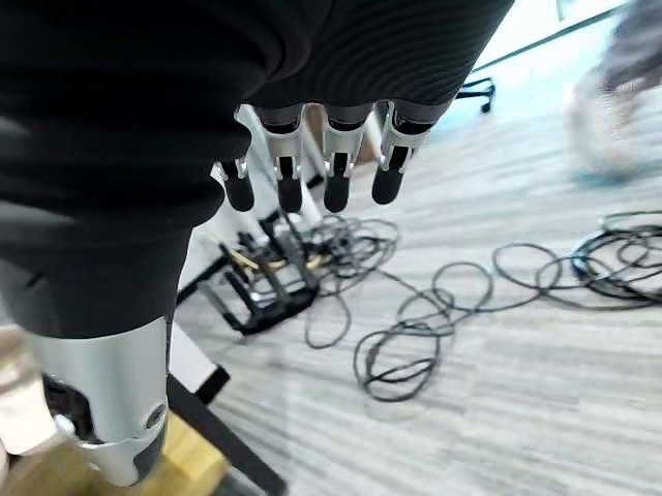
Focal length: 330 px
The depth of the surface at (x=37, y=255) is 0.048 meters.
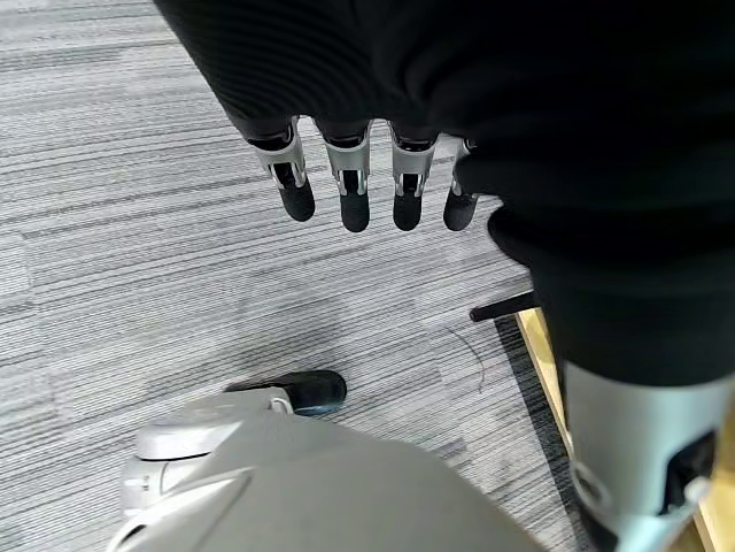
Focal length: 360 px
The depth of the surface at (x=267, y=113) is 0.090 meters.
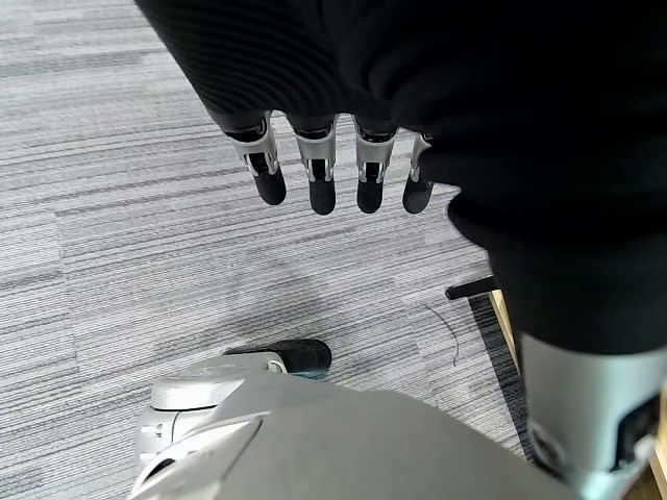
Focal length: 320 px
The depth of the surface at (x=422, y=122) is 0.062 meters.
